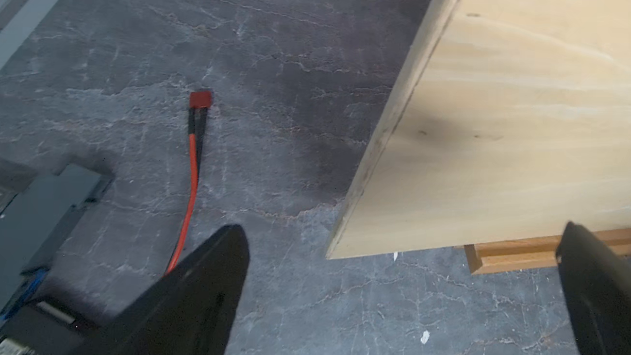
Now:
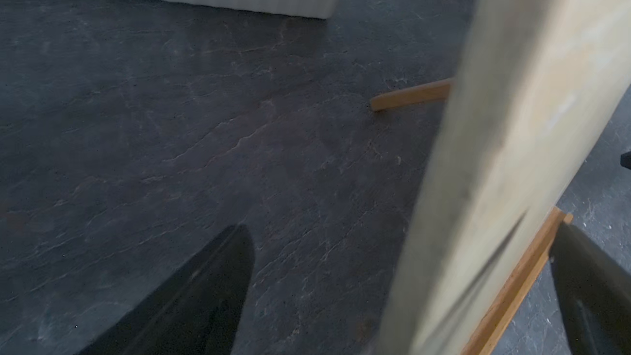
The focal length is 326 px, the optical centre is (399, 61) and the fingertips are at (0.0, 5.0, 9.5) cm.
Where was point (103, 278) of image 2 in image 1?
[275, 24]
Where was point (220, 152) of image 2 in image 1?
out of view
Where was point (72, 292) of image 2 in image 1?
[259, 21]
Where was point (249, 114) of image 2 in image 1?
out of view
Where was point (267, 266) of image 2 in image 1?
[363, 89]
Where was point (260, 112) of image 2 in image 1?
out of view
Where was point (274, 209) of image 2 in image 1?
[385, 56]
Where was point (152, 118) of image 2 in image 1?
out of view
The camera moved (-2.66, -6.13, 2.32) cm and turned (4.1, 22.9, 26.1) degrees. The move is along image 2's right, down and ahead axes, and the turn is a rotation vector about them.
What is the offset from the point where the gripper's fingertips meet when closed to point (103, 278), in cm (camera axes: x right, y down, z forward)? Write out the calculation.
Match in image 1: (275, 24)
Lens distortion: small, but non-square pixels can throw off triangulation
Depth ≈ 20.0 cm
Right of the camera ≈ -18.3 cm
Down from the camera ≈ 12.5 cm
Offset = (right, down, depth) − fingertips = (-18.3, 12.5, 20.0) − (0.0, 5.0, 9.5) = (-18.3, 7.5, 10.5) cm
Between the fingers? no
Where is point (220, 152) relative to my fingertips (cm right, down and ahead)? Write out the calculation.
Match in image 1: out of view, so can't triangulate
Depth ≈ 27.2 cm
Right of the camera ≈ -15.0 cm
Down from the camera ≈ 7.1 cm
Offset = (right, down, depth) − fingertips = (-15.0, 7.1, 27.2) − (0.0, 5.0, 9.5) = (-15.0, 2.1, 17.7) cm
Between the fingers? no
